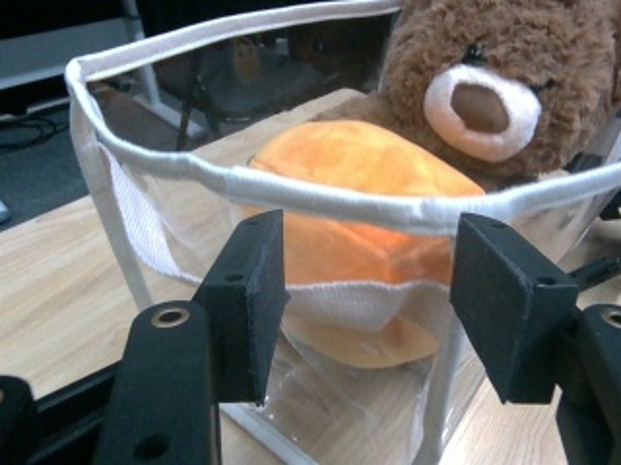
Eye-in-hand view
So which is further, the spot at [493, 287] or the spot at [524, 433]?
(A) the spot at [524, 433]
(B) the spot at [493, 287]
(A) the spot at [524, 433]
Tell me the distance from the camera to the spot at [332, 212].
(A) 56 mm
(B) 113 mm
(B) 113 mm
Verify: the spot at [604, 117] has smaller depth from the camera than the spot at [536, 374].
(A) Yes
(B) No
(B) No
